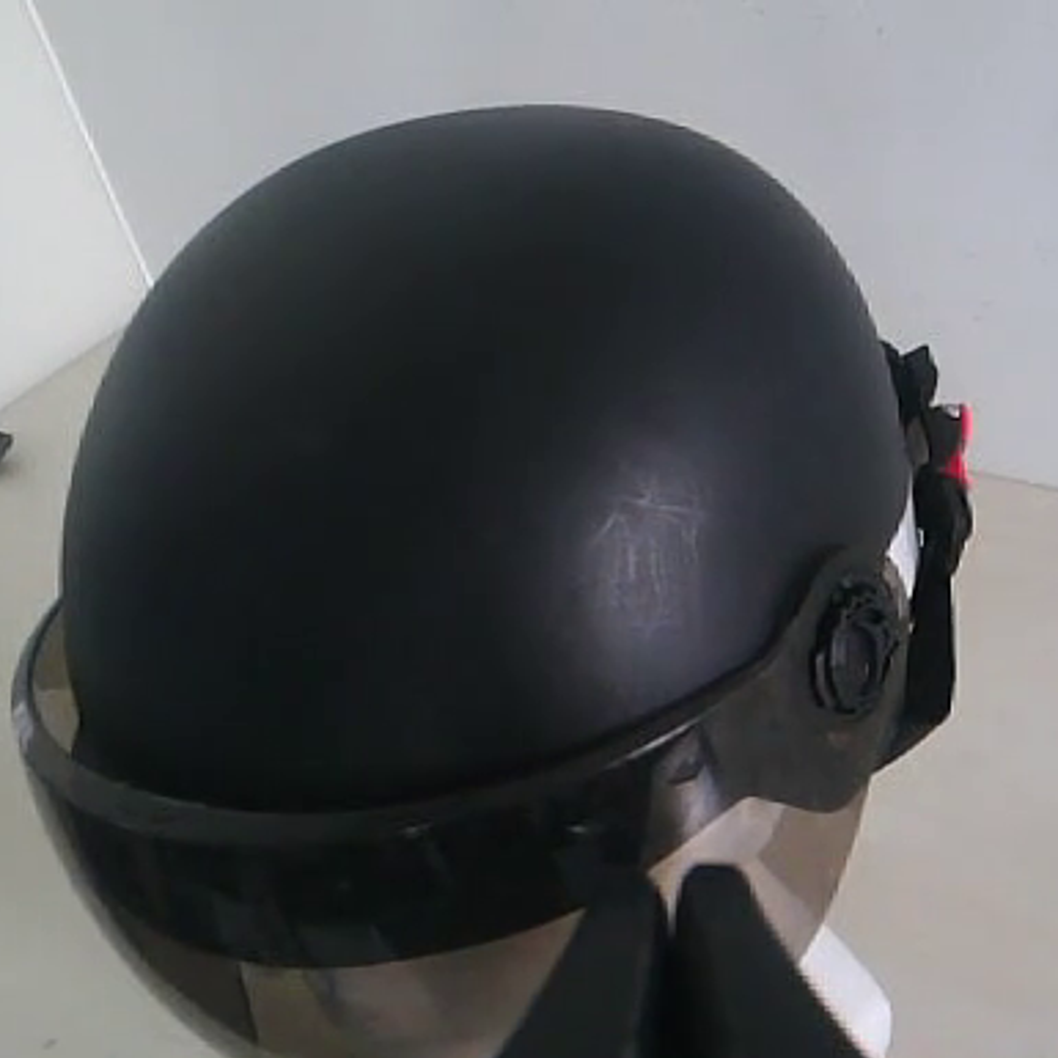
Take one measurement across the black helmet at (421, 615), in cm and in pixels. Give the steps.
Real size ≈ 26.9 cm
Endpoints: (37, 796), (932, 375)
Size in the image = sqrt((932 - 37)^2 + (796 - 375)^2) = 989 px
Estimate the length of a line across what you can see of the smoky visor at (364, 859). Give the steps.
Real size ≈ 18.3 cm
Endpoints: (75, 879), (856, 827)
Size in the image = sqrt((856 - 75)^2 + (879 - 827)^2) = 783 px
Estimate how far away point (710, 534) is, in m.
0.285
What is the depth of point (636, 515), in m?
0.276
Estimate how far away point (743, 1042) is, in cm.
8.7
